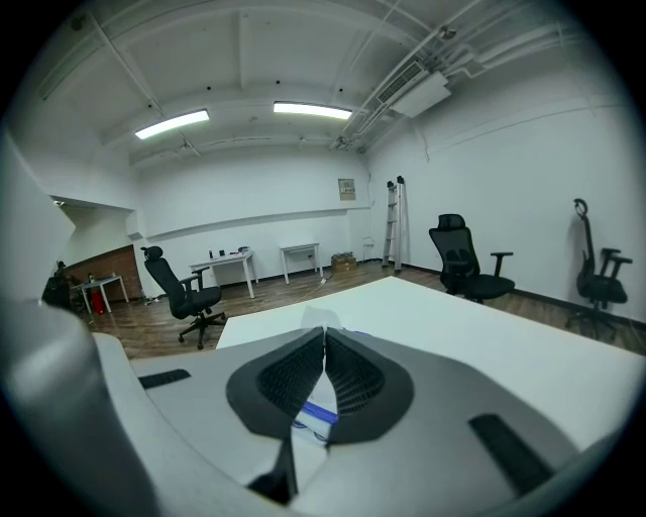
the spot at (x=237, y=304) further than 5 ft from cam yes
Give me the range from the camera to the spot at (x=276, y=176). I'd say 9.7 ft.
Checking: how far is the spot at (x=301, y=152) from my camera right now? The spot at (x=301, y=152) sits about 10.0 ft away.
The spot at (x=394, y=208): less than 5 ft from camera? no
